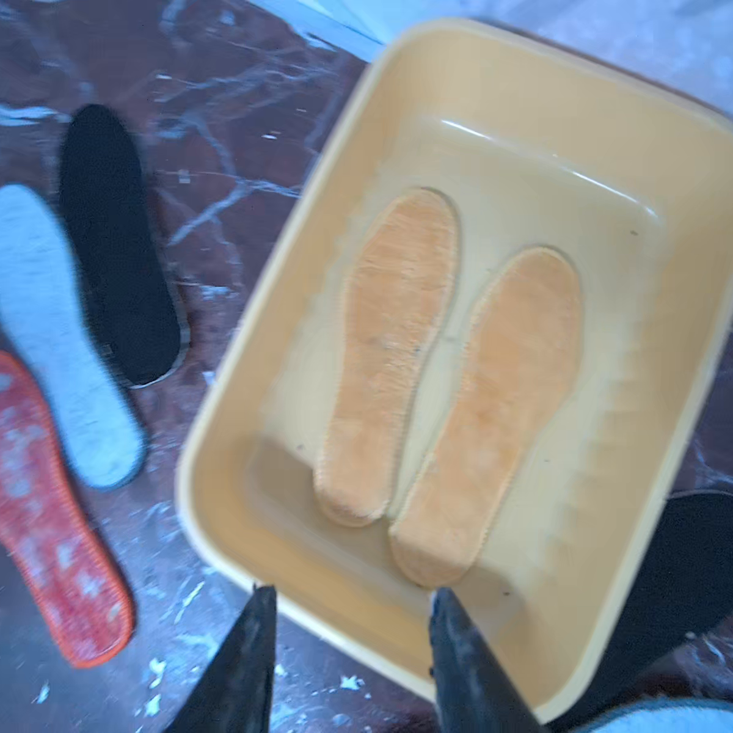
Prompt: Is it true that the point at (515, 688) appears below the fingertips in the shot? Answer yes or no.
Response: yes

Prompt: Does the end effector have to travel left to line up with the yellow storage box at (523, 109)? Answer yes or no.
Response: no

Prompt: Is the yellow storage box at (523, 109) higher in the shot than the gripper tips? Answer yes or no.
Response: yes

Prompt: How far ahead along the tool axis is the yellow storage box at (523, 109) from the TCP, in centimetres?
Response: 27.2 cm

